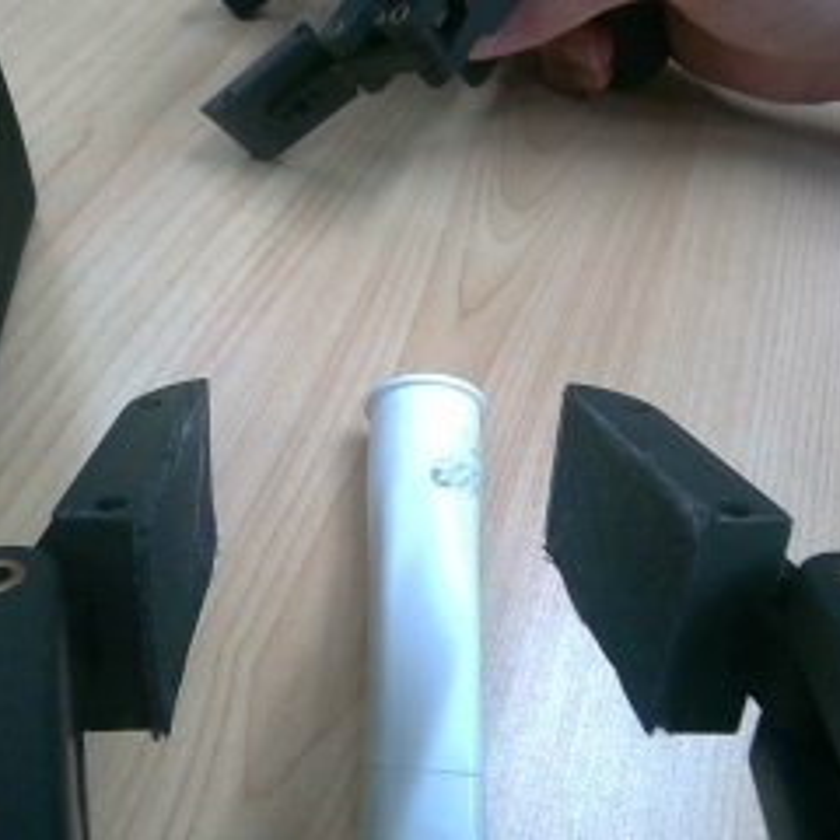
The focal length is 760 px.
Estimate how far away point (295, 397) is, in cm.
18.5
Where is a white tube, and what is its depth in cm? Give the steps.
Location: (428, 579)
Endpoints: (372, 607), (477, 607)
Size in pixels = 477 - 372 = 105 px
Physical size ≈ 1.9 cm
Depth = focal length · physical size / size in pixels = 760 · 1.9 / 105 = 13.8 cm
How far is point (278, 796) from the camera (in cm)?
13.9
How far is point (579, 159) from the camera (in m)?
0.239
